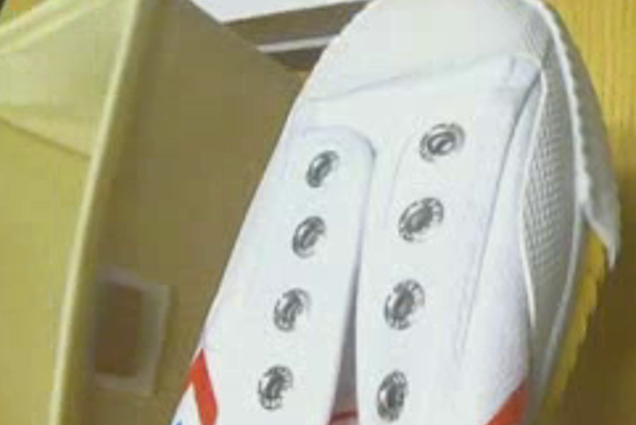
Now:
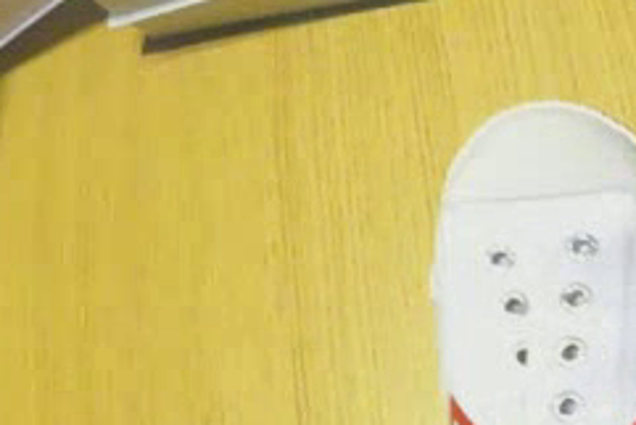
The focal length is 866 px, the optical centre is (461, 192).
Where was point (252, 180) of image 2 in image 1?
out of view
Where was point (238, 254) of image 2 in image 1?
out of view
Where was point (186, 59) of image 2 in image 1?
out of view
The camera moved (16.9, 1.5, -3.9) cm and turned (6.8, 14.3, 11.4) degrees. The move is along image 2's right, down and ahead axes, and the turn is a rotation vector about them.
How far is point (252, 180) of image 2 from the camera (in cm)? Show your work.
Same point in image 1: out of view, so can't triangulate
Depth ≈ 36.5 cm
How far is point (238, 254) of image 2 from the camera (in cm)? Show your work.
Same point in image 1: out of view, so can't triangulate
Depth ≈ 35.5 cm
